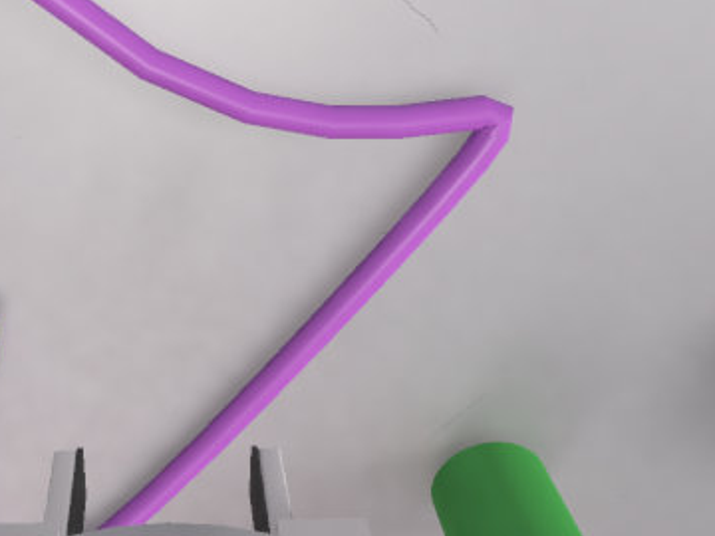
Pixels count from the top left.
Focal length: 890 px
Input: the depth at the spot at (215, 32)? I need it in cm.
Output: 15.9
Input: Please report the distance between the lens and the spot at (620, 203). I need it in cm.
Output: 19.2
Input: Which has the larger distance to the camera, the spot at (352, 338) or the spot at (203, 122)?
Output: spot at (352, 338)
Input: Find the depth of the spot at (678, 143). I need it in cm.
Output: 18.8
Input: what's the real distance the spot at (352, 338) to the spot at (678, 143)
I need it in cm.
Output: 7.3
